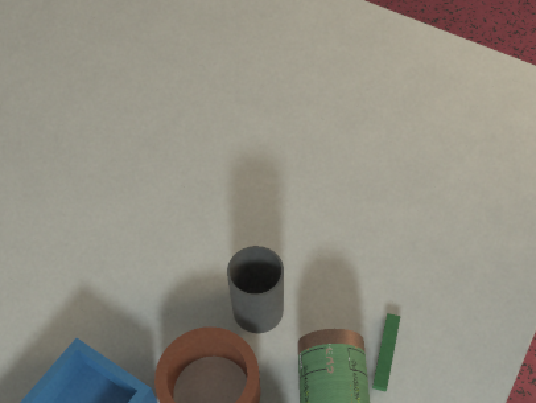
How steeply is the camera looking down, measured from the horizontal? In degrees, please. 56 degrees
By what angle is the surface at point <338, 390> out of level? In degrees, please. 3 degrees
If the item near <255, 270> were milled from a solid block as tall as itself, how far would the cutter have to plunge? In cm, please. 8.3 cm
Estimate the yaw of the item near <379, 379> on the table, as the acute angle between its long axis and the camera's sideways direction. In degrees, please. 75 degrees
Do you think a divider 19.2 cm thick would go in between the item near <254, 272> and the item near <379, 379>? no
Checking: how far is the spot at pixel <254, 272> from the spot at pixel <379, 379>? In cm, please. 16.7 cm
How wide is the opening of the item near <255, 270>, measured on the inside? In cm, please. 5.0 cm
